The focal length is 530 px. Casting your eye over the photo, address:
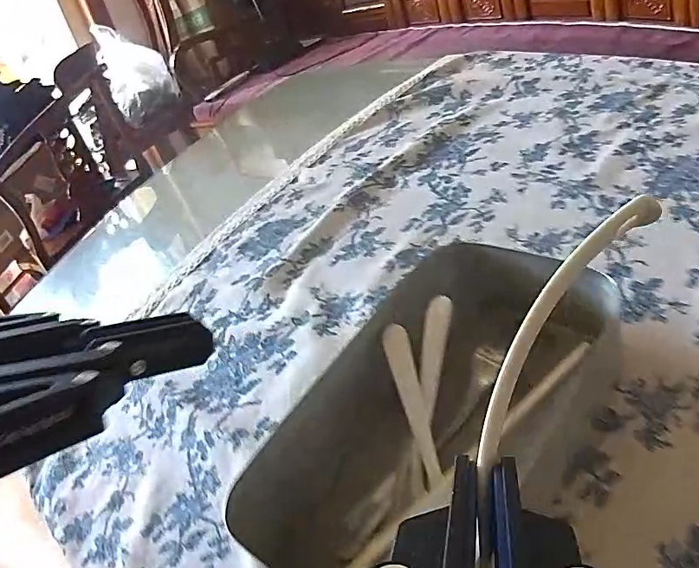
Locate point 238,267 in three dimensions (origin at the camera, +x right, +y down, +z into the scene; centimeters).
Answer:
(-10.9, -1.8, 51.6)

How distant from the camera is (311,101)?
848mm

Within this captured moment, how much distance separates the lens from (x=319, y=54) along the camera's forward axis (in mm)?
1661

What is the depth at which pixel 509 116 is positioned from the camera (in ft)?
1.82

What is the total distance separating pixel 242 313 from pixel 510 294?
23.8cm

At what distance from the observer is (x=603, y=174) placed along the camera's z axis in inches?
16.08

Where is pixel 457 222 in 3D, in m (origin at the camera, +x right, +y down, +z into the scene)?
(0.088, -0.051, 0.431)

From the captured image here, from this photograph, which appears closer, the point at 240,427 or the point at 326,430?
the point at 326,430

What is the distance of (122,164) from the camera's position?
150.1 centimetres

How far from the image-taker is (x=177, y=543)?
29.8 cm

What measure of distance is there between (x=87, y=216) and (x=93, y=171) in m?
0.11

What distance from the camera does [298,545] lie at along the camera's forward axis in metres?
0.26

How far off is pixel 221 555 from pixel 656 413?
0.850 feet

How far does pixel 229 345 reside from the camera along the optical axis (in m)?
0.42

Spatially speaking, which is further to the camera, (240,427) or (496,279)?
(240,427)

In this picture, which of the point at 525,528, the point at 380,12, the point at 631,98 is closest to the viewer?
the point at 525,528

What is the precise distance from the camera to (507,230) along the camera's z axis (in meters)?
0.40

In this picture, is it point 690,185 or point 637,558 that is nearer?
point 637,558

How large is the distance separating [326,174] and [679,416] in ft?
1.49

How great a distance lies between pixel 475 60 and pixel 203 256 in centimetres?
48.5

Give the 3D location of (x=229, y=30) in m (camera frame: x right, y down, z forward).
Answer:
(-0.476, -0.909, 1.757)

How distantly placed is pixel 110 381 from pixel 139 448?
0.805ft

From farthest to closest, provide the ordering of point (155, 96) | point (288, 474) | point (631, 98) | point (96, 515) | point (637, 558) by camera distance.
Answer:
point (155, 96)
point (631, 98)
point (96, 515)
point (288, 474)
point (637, 558)
